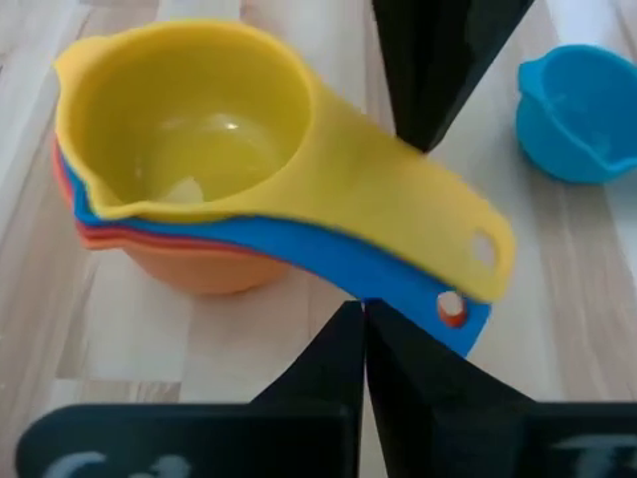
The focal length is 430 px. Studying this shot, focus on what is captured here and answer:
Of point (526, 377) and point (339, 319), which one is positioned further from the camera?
point (526, 377)

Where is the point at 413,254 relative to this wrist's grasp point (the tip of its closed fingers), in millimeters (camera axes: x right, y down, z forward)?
(15, -16, 7)

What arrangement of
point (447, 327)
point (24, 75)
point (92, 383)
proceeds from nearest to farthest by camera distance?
1. point (447, 327)
2. point (92, 383)
3. point (24, 75)

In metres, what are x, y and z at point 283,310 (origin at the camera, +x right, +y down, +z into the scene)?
(-0.014, 0.027, 0.165)

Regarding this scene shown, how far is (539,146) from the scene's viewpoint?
189 millimetres

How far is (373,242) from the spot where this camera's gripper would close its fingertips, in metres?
0.021

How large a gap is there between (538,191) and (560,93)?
44 millimetres

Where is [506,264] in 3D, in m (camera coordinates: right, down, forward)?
(0.055, 0.008, 0.125)

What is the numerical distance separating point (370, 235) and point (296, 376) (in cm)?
5.6

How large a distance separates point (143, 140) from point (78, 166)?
0.114 ft

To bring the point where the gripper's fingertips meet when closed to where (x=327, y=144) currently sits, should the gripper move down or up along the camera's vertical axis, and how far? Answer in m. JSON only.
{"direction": "up", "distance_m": 0.047}

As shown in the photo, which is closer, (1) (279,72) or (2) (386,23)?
(2) (386,23)

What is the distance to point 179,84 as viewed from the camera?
14.6 cm

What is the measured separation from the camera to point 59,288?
16.4 centimetres

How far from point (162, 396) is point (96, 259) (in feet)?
0.201

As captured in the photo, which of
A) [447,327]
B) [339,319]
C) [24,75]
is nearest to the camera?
[339,319]

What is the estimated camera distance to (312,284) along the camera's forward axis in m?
0.171

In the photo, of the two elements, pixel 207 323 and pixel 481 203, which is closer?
pixel 481 203

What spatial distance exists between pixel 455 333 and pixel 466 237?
0.028 metres

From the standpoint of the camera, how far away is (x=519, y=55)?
24.0 centimetres

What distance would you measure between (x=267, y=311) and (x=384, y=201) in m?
0.070

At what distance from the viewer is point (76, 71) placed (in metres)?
0.124

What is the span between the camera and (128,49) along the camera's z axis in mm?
132

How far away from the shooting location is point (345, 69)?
0.226 meters

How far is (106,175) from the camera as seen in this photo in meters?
0.128

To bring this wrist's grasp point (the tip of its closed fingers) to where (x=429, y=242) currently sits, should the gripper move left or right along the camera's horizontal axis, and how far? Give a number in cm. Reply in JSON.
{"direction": "right", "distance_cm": 2.0}

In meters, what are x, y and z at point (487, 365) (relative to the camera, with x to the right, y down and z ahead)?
(0.064, 0.048, 0.160)
